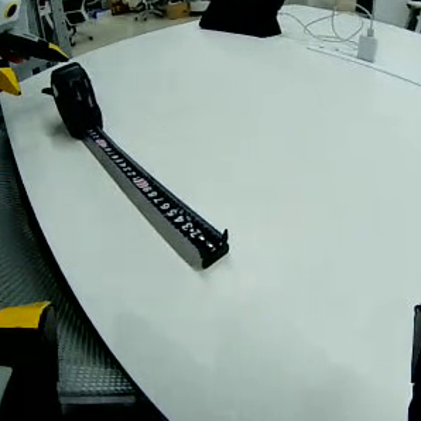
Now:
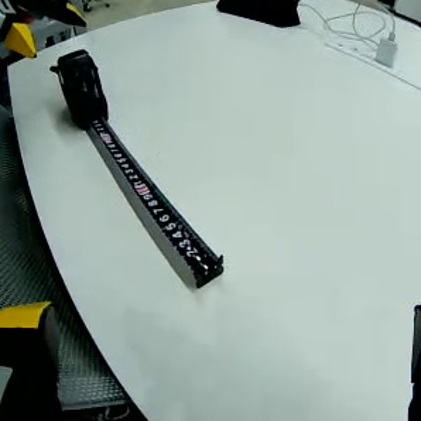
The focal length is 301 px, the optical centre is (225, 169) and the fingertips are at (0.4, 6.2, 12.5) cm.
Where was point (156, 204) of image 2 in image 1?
[155, 194]
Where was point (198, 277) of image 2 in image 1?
[204, 256]
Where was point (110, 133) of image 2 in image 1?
[106, 139]
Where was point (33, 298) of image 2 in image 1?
[32, 295]
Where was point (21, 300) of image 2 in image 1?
[21, 297]
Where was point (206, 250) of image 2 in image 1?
[210, 229]
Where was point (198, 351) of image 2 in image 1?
[208, 329]
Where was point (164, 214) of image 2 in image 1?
[164, 202]
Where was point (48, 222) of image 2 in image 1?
[47, 225]
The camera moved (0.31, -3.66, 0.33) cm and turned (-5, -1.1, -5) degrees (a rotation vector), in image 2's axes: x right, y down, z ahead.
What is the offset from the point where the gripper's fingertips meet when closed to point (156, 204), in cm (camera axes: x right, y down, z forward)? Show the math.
Same point in image 1: (155, 194)
Lens distortion: small
With the camera's turn undone = (155, 194) rotated by (5, 1.1, 5) degrees = (160, 162)
Disparity in y = 162 − 204 = -42 px
Pixels from centre = 162 − 169 = -7 px
Depth = (focal length × move down − pixels from centre × move ahead) / disparity = (301 × (-3.66) − (-7) × 0.33) / (-42) = (-1101.66 − (-2.31)) / (-42) = -1099.35 / (-42) = 26.2 cm
Right of the camera ≈ -6.2 cm
Down from the camera ≈ 3.1 cm
Offset = (right, down, depth) − fingertips = (-6.2, 3.1, 26.2) − (0.4, 6.2, 12.5) = (-6.6, -3.1, 13.7) cm
Between the fingers? no
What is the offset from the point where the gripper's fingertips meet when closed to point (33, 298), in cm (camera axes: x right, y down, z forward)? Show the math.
Same point in image 1: (32, 295)
Lens distortion: too large to triangulate
Depth ≈ 18.3 cm
Right of the camera ≈ -15.0 cm
Down from the camera ≈ 10.1 cm
Offset = (right, down, depth) − fingertips = (-15.0, 10.1, 18.3) − (0.4, 6.2, 12.5) = (-15.4, 3.9, 5.8) cm
Between the fingers? no
